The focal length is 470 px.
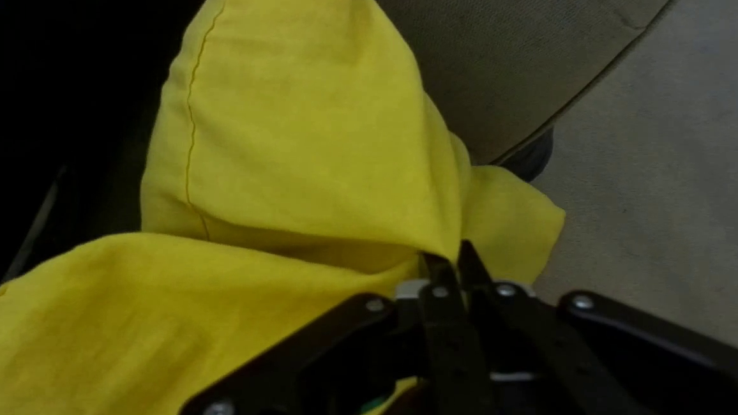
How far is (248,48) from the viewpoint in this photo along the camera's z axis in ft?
0.610

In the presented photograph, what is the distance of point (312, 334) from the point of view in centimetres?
10.7

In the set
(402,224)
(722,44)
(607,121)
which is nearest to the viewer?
(402,224)

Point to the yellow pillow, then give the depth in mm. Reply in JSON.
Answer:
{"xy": [297, 131], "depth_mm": 184}

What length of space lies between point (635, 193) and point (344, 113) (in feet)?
3.821

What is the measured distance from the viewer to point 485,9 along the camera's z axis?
1.290 feet

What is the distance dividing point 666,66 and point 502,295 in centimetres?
141.7

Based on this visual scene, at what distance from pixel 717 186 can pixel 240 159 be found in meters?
1.410

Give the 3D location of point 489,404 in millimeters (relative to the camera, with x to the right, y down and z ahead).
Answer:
(20, 32, 77)

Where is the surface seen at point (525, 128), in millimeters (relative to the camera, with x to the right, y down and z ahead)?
(172, -87, 518)

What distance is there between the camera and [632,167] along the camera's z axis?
3.796 ft

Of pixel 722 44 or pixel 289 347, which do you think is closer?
pixel 289 347

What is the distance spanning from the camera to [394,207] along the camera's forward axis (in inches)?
6.80

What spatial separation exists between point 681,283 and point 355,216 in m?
1.234

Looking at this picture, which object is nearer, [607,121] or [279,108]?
[279,108]

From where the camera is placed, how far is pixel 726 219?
3.972ft

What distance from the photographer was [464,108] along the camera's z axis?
0.493m

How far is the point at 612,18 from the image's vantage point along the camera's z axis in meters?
0.403
